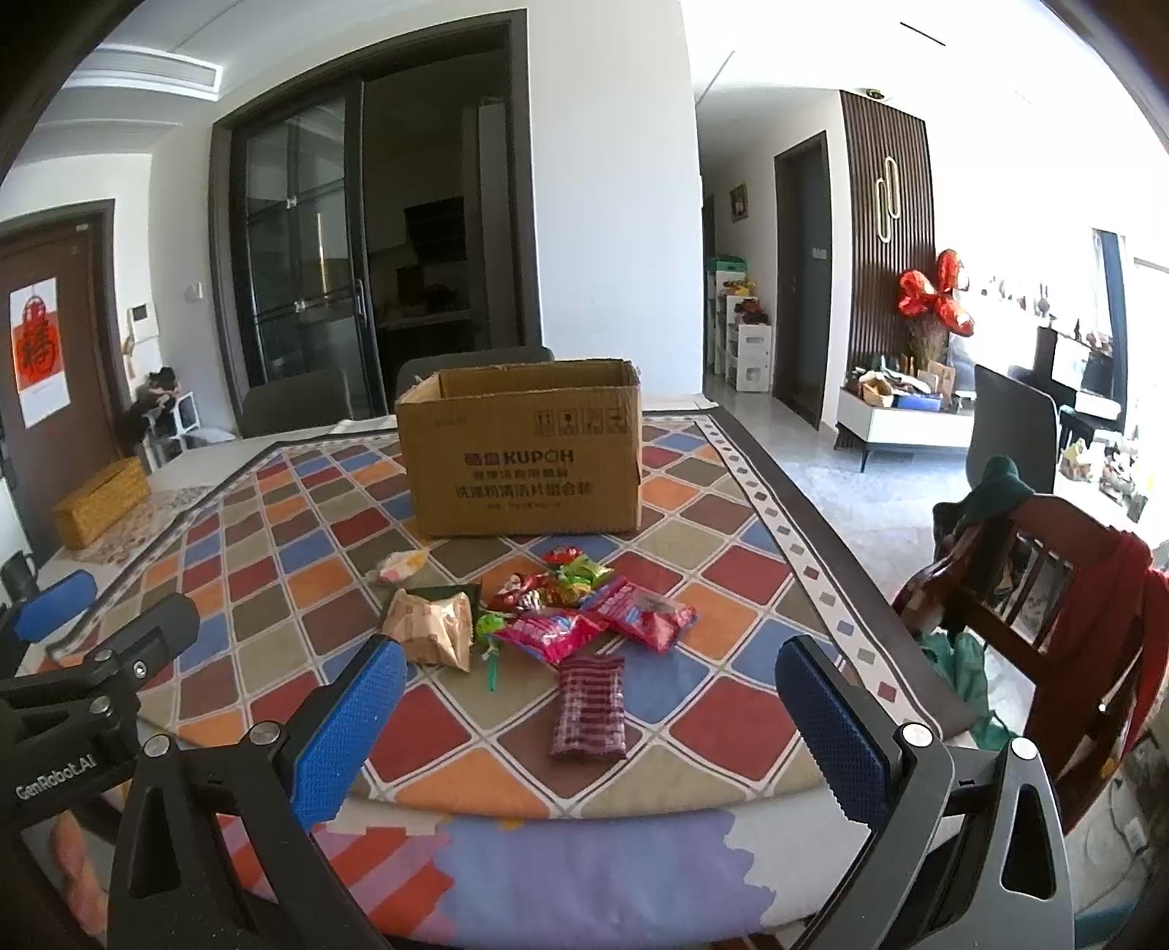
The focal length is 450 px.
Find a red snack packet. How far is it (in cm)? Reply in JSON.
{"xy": [643, 614], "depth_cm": 33.1}
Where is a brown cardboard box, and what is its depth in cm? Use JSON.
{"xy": [509, 450], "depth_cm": 41.0}
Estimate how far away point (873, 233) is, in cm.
187.7
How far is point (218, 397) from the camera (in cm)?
161.1
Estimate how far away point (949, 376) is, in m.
2.011
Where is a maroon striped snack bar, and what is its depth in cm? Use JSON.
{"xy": [590, 727], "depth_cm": 24.6}
